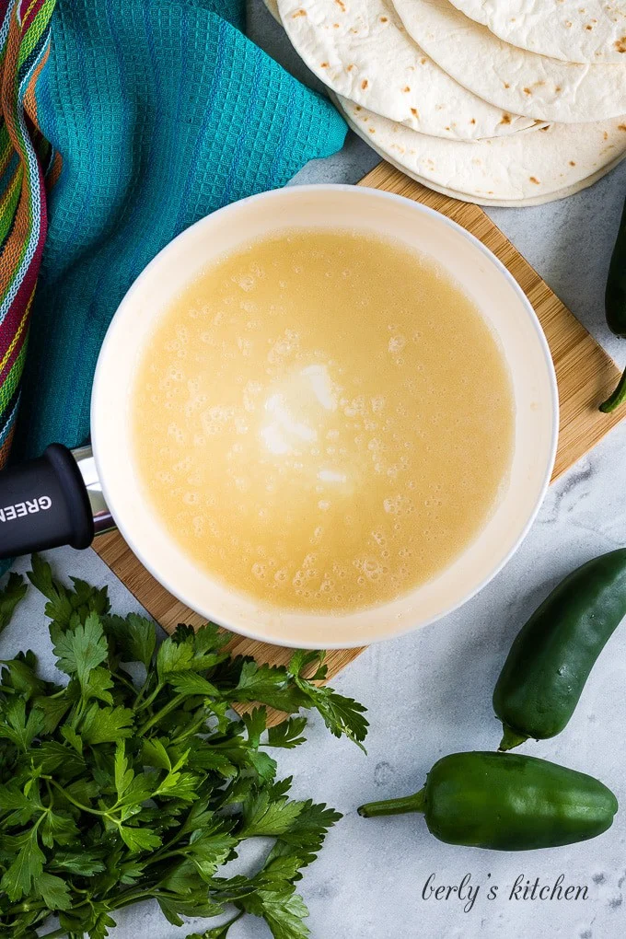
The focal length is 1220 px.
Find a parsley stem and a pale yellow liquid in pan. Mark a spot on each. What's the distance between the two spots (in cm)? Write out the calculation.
Parsley stem: pixel (78, 803), depth ~ 50.0 cm
Pale yellow liquid in pan: pixel (324, 422), depth ~ 51.5 cm
Offset across the image ~ 18.6 cm
Depth offset = 51.5 - 50.0 = 1.5 cm
Total distance = sqrt(offset across the image**2 + depth offset**2) = sqrt(18.6**2 + 1.5**2) = 18.7 cm
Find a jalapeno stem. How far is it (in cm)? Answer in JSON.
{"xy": [395, 805], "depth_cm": 54.5}
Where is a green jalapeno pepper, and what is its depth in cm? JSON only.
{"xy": [507, 802], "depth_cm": 53.5}
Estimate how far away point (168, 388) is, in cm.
51.3
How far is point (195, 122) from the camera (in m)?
0.51
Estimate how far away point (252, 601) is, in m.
0.52
